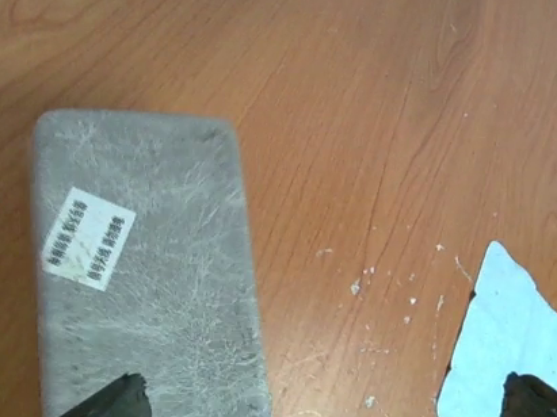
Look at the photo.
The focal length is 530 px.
Is the camera closer to the spot at x=203, y=83 than to the spot at x=46, y=161? (yes/no)

no

What's the length of the vector from the spot at x=492, y=217 to the spot at x=46, y=161? (in cm) Digits only.

29.6

Find which of the spot at x=400, y=176 and the spot at x=251, y=136 lies farther from the camera.

spot at x=400, y=176

How much distance separates the camera from the spot at x=277, y=83? (in cm) Digits only.

27.4

hey which is further back, the spot at x=492, y=217 or the spot at x=195, y=270

spot at x=492, y=217

Next, the distance between the spot at x=400, y=176 and the spot at x=203, y=83. (in cm) Digits only.

13.1

Not the pixel distance, the real one: how far is the spot at x=277, y=83 from the spot at x=195, y=270? (in cm) Digits only.

13.0

